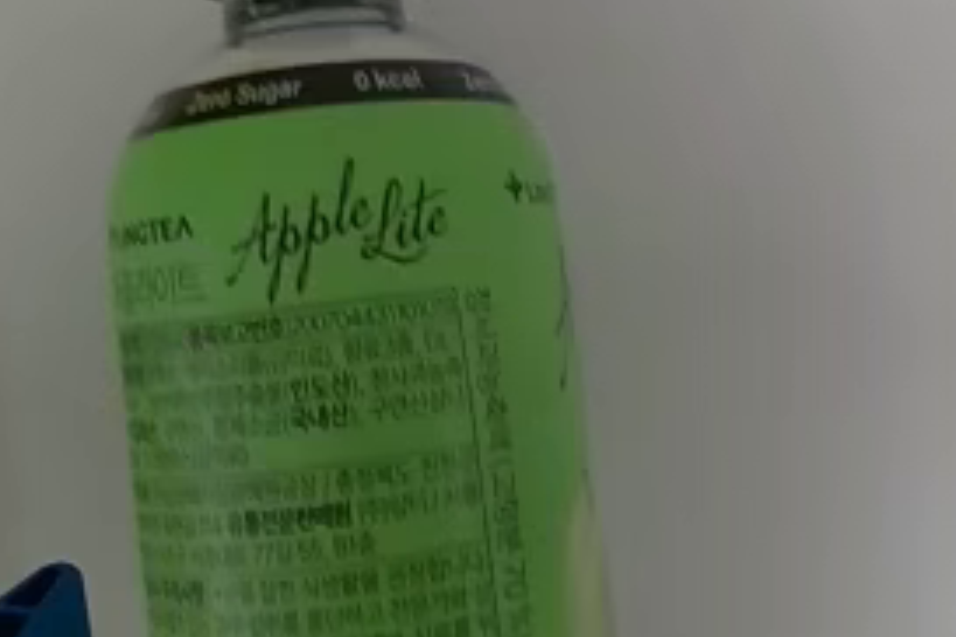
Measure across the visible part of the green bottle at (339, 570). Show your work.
Real size ≈ 6.0 cm
Opposite edges: (143, 593), (599, 540)
Apparent size = √((599 − 143)² + (593 − 540)²) = 459 px
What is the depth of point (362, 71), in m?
0.176
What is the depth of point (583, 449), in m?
0.189
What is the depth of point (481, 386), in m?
0.172
